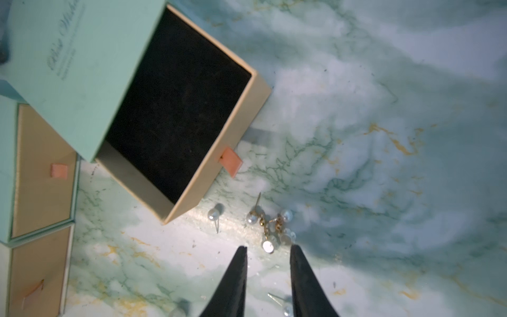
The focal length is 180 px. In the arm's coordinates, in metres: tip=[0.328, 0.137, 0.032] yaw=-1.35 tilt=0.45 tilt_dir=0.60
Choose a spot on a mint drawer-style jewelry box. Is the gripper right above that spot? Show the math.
Mint drawer-style jewelry box: pixel (148, 96)
Where the gripper would land: (270, 236)
Error right in the image ≈ -0.064 m
Error up in the image ≈ 0.080 m
Image right, in the arm's axes = (cos(yaw), sin(yaw)) = (cos(-1.35), sin(-1.35)) = (0.219, -0.976)
Image up, in the arm's axes = (-sin(yaw), cos(yaw)) = (0.976, 0.219)
Move = error right * image right + error up * image up = -0.064 * (0.219, -0.976) + 0.080 * (0.976, 0.219) = (0.064, 0.080) m
Goal = tip + move = (0.328, 0.137) + (0.064, 0.080) = (0.392, 0.217) m
Distance to move = sqrt(0.064^2 + 0.080^2) = 0.102 m
Lined up (within 0.02 m)? 0.102 >= 0.02, so no
